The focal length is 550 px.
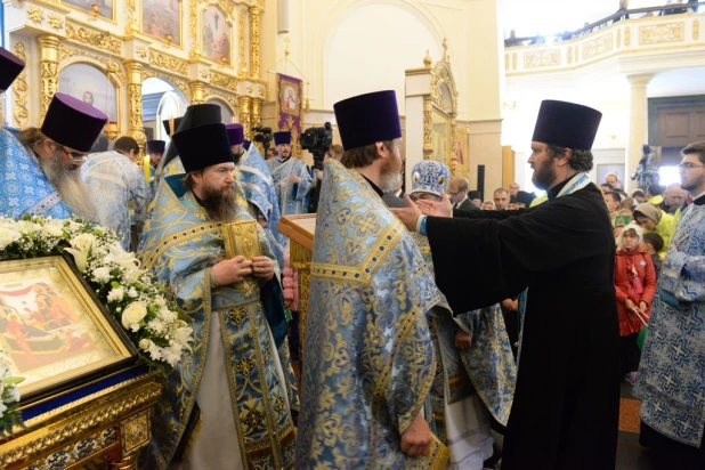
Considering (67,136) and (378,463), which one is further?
(67,136)

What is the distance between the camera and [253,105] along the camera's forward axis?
1184 cm

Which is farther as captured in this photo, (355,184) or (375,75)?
(375,75)

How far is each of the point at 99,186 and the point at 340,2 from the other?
1035 centimetres

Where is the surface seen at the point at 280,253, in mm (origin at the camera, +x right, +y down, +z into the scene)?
(-564, 147, 4250)

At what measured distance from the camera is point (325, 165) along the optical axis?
1.99 m

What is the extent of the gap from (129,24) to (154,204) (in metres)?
7.47

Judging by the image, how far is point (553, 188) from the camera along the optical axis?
270 cm

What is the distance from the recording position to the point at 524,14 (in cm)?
2309

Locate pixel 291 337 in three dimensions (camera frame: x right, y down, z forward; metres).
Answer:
(-0.62, 1.04, 5.54)

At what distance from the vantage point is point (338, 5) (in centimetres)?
1359

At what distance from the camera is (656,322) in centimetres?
337

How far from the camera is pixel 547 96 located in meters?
20.0

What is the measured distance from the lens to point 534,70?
18.8 m

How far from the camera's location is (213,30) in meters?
10.9

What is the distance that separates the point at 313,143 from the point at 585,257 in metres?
3.70

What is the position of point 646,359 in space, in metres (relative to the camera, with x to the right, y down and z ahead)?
(1.83, 0.78, 3.41)

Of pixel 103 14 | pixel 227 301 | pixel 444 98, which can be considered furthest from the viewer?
pixel 444 98

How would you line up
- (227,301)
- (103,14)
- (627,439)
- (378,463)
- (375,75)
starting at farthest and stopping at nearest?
1. (375,75)
2. (103,14)
3. (627,439)
4. (227,301)
5. (378,463)

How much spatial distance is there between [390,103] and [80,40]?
7.52m

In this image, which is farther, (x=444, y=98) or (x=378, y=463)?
(x=444, y=98)

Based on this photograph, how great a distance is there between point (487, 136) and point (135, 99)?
9445 millimetres

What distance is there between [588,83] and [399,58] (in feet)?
26.1
